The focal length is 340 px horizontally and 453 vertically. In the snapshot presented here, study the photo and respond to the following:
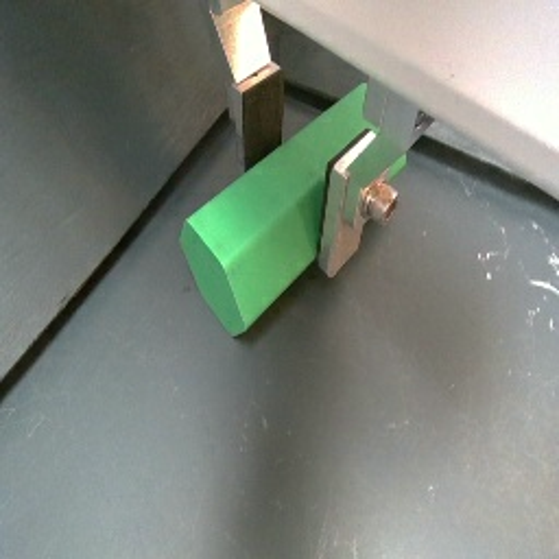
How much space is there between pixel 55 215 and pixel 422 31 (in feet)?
0.45

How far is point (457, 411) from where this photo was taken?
0.414ft

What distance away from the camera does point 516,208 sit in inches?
6.92

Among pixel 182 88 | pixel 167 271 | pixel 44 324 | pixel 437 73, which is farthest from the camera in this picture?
pixel 182 88

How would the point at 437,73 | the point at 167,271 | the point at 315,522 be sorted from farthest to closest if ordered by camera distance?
the point at 167,271
the point at 315,522
the point at 437,73

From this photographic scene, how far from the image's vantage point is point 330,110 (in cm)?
15.7

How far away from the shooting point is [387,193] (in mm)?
115

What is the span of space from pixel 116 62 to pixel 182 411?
12.0 centimetres

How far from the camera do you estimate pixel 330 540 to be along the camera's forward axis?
10.7cm

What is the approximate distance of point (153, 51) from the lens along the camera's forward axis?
166 mm

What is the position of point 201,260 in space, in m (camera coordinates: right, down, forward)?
(-0.027, -0.006, 0.131)

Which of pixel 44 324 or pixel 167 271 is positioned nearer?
pixel 44 324

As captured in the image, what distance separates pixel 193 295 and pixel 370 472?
0.09 meters

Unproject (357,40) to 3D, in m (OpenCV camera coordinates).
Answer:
(0.017, -0.038, 0.070)

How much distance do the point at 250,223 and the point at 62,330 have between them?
8.5 cm

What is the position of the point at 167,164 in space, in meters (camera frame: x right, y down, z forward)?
(-0.052, -0.044, 0.169)

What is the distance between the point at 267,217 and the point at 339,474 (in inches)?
2.86

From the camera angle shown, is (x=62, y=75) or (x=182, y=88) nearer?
(x=62, y=75)

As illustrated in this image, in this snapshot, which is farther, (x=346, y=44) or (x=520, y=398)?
(x=520, y=398)

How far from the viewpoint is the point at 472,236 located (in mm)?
166

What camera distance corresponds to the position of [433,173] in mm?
186

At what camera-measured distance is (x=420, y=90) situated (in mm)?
65

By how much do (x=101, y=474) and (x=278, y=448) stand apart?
6.0 centimetres
